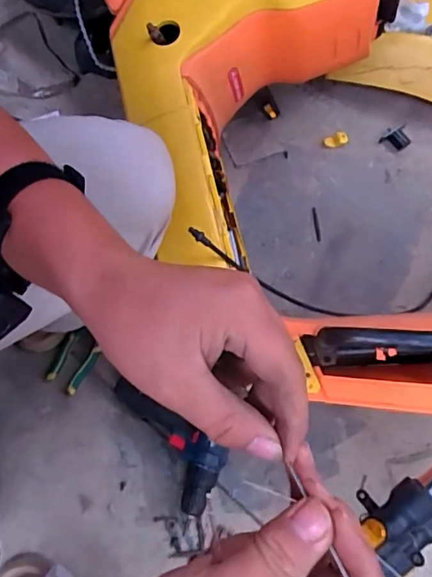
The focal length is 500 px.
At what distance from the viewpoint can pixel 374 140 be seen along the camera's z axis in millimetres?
1005

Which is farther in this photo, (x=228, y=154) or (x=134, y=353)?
(x=228, y=154)

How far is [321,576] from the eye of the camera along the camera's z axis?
0.835 feet

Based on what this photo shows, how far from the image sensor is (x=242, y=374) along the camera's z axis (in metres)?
0.293

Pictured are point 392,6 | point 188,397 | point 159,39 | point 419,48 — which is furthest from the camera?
point 419,48

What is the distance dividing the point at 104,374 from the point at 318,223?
0.474 metres

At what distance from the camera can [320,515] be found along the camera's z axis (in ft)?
0.772

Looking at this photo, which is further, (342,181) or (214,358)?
(342,181)

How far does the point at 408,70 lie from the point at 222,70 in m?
0.416

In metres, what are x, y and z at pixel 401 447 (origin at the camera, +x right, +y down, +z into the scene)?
(0.294, 0.250, 0.854)

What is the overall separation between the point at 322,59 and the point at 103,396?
673mm

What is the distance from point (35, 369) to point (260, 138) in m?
0.598

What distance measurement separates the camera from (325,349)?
58.2 cm

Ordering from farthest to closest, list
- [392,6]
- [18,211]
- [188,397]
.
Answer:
[392,6], [18,211], [188,397]

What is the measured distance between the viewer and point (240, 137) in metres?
0.977

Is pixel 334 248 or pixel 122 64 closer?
pixel 122 64

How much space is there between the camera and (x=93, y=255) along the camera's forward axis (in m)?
0.280

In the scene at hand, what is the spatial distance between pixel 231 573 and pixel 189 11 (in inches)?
27.81

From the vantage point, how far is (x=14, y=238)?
30.4 cm

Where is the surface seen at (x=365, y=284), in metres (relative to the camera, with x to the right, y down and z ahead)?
(0.267, -0.010, 0.920)

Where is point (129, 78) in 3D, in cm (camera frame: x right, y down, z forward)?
(-12.5, -30.5, 70.1)

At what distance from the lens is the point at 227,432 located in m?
0.254

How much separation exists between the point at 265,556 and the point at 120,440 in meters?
0.645
